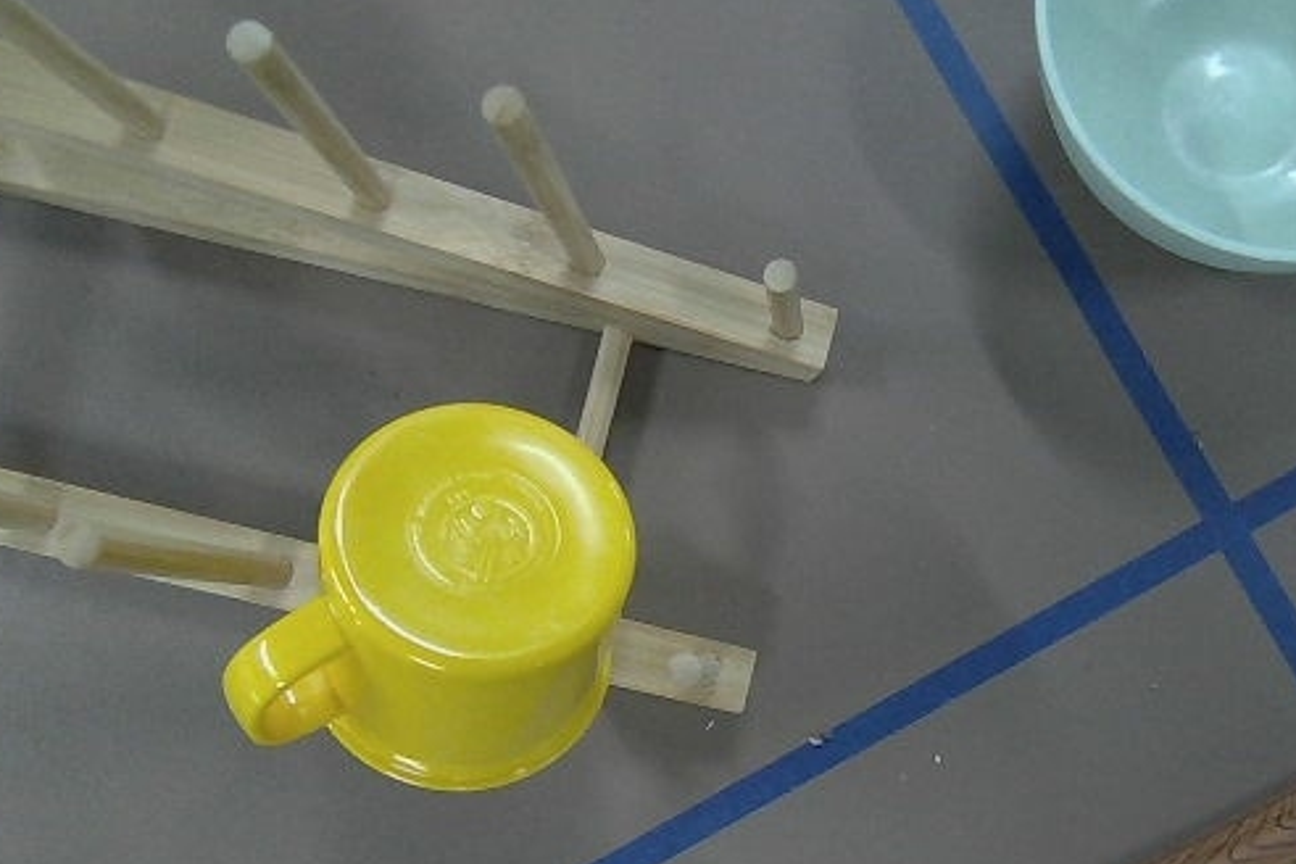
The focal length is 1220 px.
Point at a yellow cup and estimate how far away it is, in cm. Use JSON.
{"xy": [449, 654], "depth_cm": 24.7}
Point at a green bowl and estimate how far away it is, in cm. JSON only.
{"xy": [1273, 109], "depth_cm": 36.1}
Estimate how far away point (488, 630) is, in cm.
25.1
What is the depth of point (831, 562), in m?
0.36
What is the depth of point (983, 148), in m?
0.37
